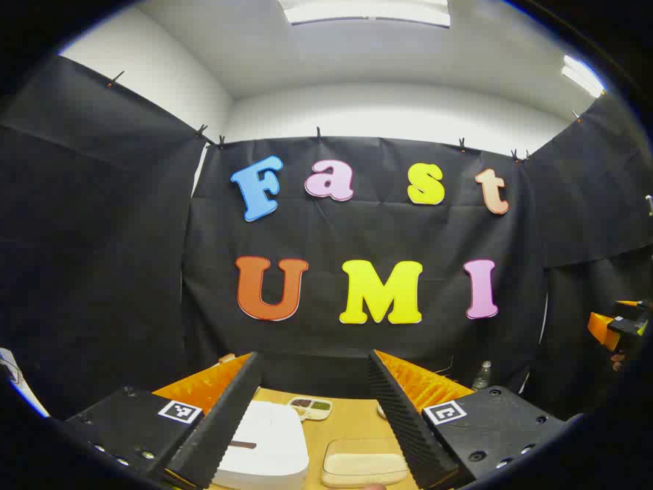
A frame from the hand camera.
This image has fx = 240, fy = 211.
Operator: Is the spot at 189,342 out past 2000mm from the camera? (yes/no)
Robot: no
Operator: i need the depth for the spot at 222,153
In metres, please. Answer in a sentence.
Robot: From where the picture was taken, the spot at 222,153 is about 1.116m away.
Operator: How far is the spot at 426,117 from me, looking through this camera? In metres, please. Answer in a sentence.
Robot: From the lens, the spot at 426,117 is about 1.213m away.
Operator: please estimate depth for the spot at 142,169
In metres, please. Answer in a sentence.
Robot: The spot at 142,169 has a depth from the camera of 0.699m.
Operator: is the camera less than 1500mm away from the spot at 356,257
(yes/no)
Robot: yes
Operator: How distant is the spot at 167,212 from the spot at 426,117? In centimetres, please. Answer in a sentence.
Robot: The segment joining the spot at 426,117 and the spot at 167,212 has a length of 158.8cm.
